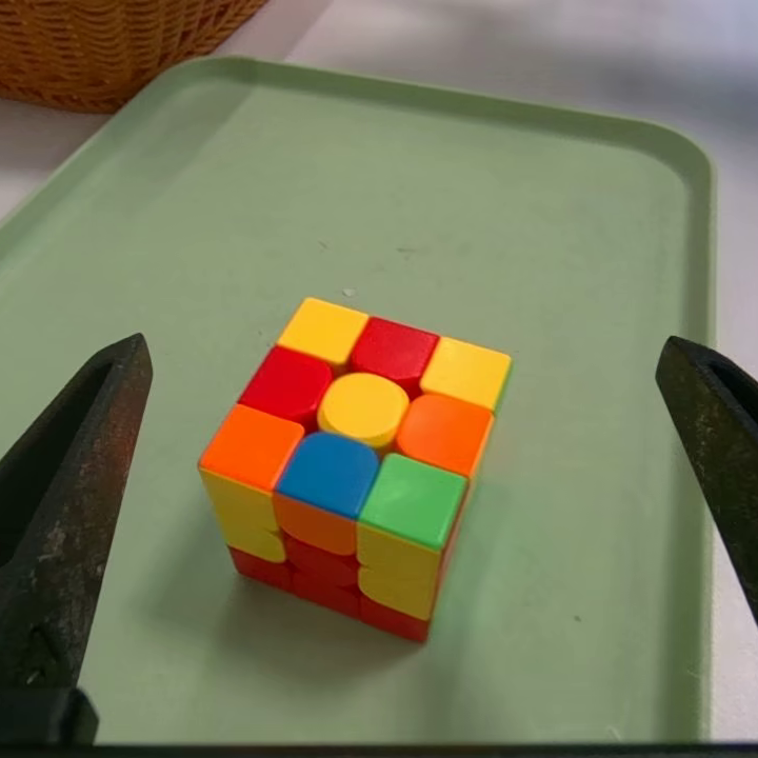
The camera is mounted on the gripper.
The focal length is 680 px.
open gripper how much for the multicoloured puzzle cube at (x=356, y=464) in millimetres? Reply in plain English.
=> Roughly 55 mm.
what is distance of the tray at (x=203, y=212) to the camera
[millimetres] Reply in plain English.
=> About 287 mm.
